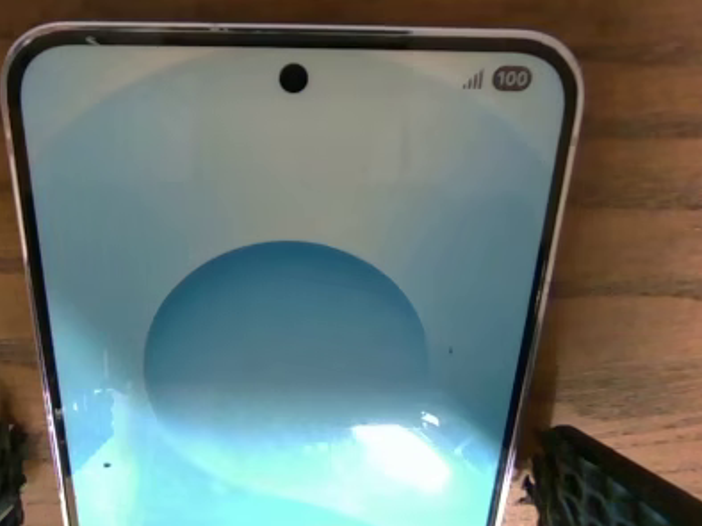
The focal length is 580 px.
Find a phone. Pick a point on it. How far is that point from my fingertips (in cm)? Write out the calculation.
Where the fingertips would meet: pixel (269, 459), depth ≈ 9.5 cm
Phone: pixel (293, 180), depth ≈ 7.5 cm
Ahead = object depth − fingertip depth = 7.5 − 9.5 = -2.0 cm
Right of the fingertips ≈ 0.3 cm
Down from the fingertips ≈ -4.3 cm
Total distance = √(ahead² + right² + down²) = √((-2.0)² + 0.3² + (-4.3)²) = 4.8 cm
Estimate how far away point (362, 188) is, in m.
0.08
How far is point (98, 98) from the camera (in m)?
0.07
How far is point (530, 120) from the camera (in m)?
0.07
